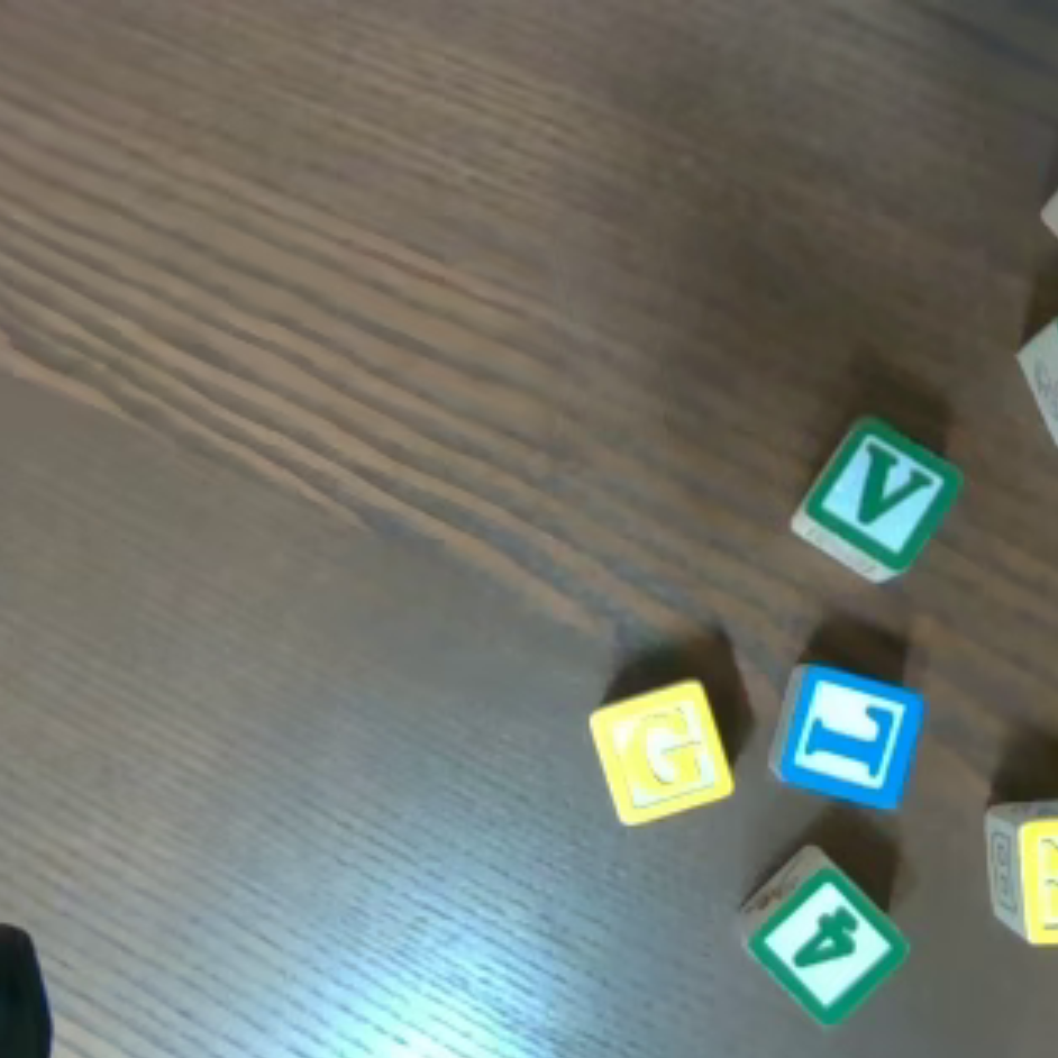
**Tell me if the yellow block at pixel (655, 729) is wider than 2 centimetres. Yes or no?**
Yes.

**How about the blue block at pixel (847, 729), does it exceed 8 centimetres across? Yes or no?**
No.

